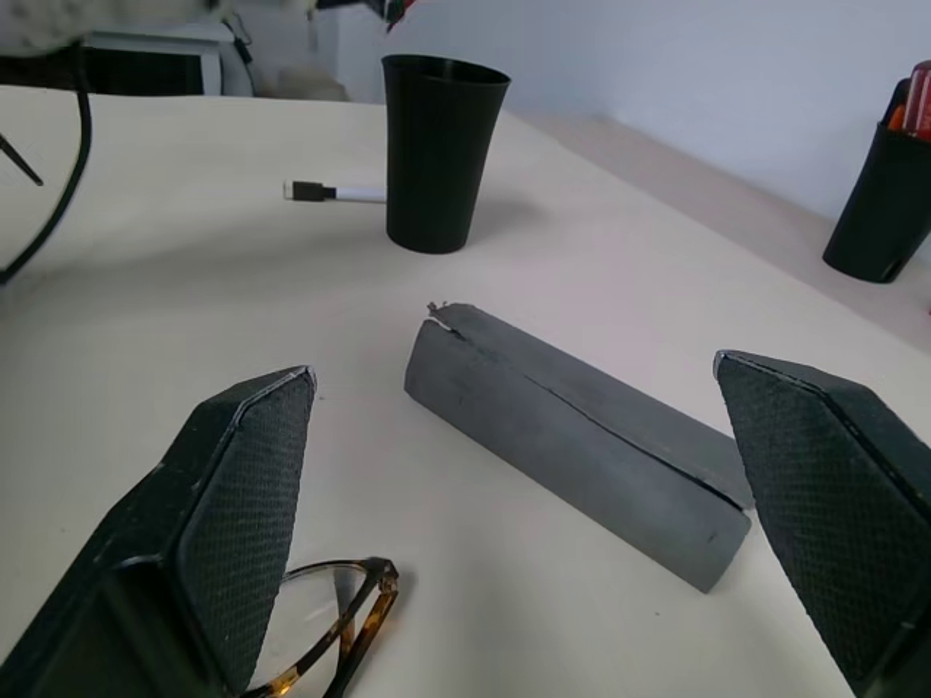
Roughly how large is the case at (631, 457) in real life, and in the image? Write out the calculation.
True size ~ 14.8 cm
Edges: (424, 320), (746, 534)
Size in pixels = sqrt((746 - 424)**2 + (534 - 320)**2) = 387 px
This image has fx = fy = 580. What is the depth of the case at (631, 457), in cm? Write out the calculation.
Distance = focal length * true size / size in pixels = 580 * 14.8 / 387 = 22.2 cm
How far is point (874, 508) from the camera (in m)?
0.063
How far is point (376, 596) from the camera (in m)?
0.181
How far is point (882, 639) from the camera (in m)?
0.063
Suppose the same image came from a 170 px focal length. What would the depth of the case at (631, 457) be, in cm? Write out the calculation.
Distance = focal length * true size / size in pixels = 170 * 14.8 / 387 = 6.5 cm
